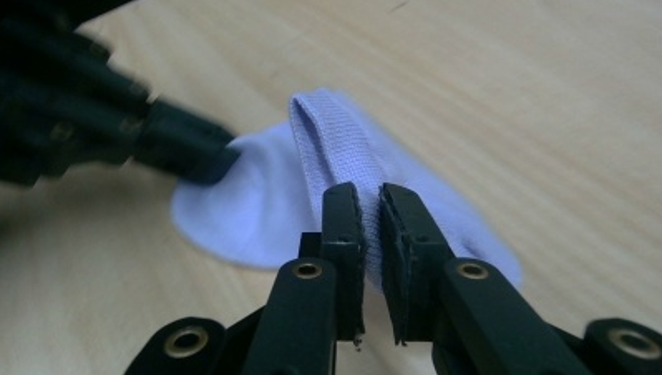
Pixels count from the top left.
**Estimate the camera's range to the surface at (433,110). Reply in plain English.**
The distance between the lens and the surface at (433,110) is 186 millimeters.

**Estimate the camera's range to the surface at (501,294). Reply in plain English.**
The distance between the lens and the surface at (501,294) is 62 millimeters.

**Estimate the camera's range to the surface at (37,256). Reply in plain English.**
The distance between the lens and the surface at (37,256) is 167 millimeters.

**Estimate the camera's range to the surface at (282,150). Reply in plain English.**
The distance between the lens and the surface at (282,150) is 178 millimeters.

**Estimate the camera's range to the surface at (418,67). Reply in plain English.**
The distance between the lens and the surface at (418,67) is 206 millimeters.

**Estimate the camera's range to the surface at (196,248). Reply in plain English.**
The distance between the lens and the surface at (196,248) is 158 millimeters.

